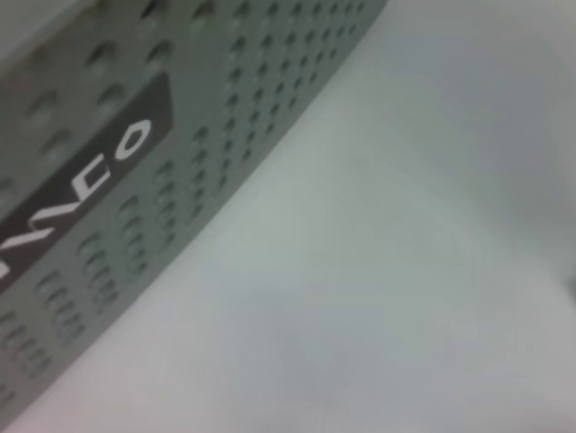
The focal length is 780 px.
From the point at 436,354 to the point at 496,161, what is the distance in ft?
0.223

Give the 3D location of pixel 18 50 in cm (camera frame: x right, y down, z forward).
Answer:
(-2.6, -1.6, 7.5)

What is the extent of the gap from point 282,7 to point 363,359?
0.109 metres

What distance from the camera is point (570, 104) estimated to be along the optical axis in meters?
0.264

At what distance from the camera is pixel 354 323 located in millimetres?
225

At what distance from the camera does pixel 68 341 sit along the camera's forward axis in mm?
181

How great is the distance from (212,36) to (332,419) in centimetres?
12.2

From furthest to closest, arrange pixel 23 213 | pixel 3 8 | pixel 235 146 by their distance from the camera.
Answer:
pixel 235 146 → pixel 23 213 → pixel 3 8

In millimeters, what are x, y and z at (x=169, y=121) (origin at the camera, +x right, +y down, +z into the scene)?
(-21, -17, 140)

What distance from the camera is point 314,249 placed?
23.2 centimetres

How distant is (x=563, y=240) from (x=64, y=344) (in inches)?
6.05

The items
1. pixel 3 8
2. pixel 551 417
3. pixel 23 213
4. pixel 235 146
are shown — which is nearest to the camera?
pixel 3 8

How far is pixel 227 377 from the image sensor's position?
0.704 ft

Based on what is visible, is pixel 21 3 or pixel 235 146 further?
pixel 235 146

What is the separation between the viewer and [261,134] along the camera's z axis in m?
0.211

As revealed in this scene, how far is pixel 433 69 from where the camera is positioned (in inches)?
10.30

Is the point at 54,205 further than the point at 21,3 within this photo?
Yes

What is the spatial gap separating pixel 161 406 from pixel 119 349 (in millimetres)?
20

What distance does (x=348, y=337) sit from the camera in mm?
224

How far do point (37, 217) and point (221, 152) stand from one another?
72mm

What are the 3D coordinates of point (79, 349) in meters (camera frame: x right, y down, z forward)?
(-0.052, 0.034, 0.197)

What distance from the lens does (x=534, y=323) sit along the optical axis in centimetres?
23.3

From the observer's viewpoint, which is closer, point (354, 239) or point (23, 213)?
point (23, 213)
